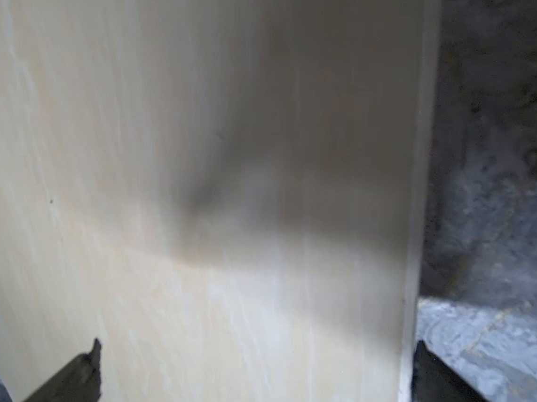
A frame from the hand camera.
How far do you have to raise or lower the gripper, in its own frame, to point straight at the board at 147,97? up by 6.9 cm
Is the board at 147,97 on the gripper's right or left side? left
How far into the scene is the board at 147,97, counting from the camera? about 9.9 cm
